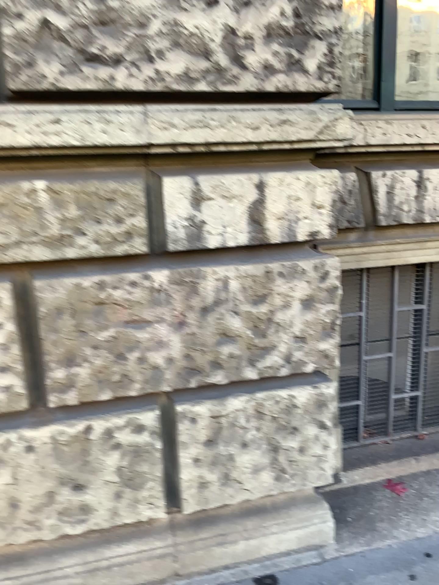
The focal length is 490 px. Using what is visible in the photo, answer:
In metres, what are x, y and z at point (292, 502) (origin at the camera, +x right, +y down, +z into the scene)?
(0.31, 0.90, 2.02)

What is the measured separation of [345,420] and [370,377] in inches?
10.5

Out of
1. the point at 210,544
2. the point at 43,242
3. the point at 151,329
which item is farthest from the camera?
the point at 210,544

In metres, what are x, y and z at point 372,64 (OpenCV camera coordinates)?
(0.75, -1.09, 2.38)

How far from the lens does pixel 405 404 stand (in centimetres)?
265

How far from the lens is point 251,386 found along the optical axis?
6.10ft

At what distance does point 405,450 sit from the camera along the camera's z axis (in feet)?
8.49

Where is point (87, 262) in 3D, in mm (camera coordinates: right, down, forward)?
(-440, -78, 1625)

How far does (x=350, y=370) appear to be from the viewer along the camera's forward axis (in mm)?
2539

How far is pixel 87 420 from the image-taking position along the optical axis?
5.59 ft

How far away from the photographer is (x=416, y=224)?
2201mm

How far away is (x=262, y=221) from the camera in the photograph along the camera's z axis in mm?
1718

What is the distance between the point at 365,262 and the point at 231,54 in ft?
3.79

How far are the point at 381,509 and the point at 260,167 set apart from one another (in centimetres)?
166

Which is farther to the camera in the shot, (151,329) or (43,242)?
(151,329)

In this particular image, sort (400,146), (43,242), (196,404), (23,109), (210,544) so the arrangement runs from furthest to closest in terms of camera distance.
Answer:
(400,146) → (210,544) → (196,404) → (43,242) → (23,109)

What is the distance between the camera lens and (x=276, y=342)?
5.98ft

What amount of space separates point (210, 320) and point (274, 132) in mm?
682

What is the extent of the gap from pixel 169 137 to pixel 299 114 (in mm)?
458

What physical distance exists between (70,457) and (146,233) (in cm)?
83

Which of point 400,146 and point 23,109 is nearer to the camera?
point 23,109

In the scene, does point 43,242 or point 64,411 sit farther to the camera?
point 64,411

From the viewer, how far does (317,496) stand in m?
2.20
